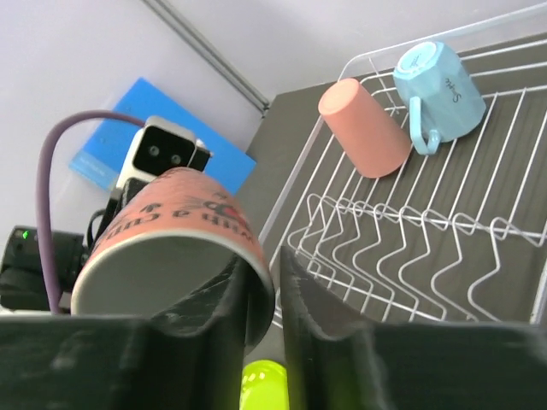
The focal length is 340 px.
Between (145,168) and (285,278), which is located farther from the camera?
(145,168)

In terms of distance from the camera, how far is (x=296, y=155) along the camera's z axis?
692mm

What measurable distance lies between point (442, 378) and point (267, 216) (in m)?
0.625

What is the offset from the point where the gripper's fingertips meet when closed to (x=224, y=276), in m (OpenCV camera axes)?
(-0.012, 0.001, -0.043)

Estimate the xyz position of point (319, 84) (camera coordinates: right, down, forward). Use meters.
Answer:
(0.105, -0.286, 0.771)

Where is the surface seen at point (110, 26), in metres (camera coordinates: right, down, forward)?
(-0.344, -0.384, 0.699)

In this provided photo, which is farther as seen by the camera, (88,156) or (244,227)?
(88,156)

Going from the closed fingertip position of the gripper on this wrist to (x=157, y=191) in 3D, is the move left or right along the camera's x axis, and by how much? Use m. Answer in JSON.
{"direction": "left", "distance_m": 0.043}

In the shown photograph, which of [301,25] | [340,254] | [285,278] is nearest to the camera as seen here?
[285,278]

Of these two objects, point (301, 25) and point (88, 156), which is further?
point (88, 156)

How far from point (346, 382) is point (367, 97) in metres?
0.431

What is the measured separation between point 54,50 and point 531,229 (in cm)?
82.7

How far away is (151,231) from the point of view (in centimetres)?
10.2

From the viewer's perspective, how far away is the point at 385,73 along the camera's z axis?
62.1 cm

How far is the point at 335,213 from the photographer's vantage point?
1.742ft

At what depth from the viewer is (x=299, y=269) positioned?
0.371ft

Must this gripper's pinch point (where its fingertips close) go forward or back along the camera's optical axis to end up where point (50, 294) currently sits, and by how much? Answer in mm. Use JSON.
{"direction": "forward", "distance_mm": 109}

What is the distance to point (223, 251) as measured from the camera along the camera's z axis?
0.140 m

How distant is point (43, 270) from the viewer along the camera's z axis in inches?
10.07

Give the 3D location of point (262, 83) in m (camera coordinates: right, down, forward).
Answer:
(-0.028, -0.326, 0.874)

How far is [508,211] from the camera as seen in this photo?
1.191ft

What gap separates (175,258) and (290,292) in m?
0.066

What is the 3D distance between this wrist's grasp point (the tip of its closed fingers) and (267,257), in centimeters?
44.9

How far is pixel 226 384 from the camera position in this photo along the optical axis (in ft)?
0.201

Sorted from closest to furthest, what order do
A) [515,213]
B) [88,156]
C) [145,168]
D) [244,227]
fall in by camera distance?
[244,227], [145,168], [515,213], [88,156]

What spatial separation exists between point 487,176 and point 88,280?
1.420 ft

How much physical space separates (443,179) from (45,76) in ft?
2.395
